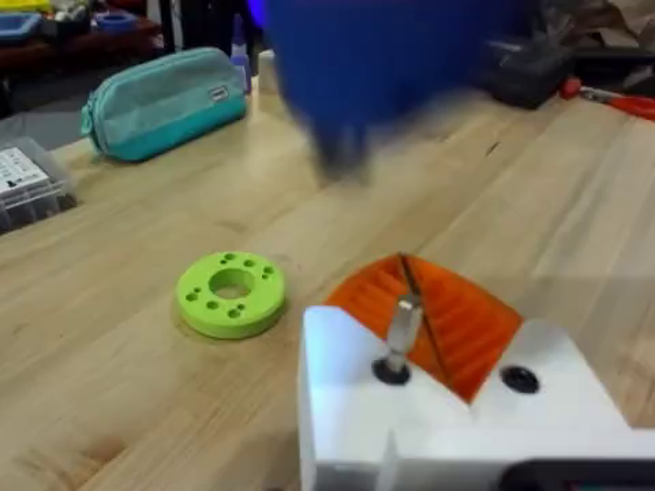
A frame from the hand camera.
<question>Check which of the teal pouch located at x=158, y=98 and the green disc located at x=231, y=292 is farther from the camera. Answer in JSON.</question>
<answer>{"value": "teal pouch"}</answer>
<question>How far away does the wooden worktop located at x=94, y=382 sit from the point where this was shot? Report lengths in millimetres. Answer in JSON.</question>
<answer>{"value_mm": 350}</answer>
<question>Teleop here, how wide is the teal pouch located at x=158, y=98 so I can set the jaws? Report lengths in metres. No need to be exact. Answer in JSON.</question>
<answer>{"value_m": 0.10}</answer>
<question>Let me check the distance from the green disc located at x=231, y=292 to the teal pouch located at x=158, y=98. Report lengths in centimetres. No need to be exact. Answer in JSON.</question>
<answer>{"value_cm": 32}</answer>
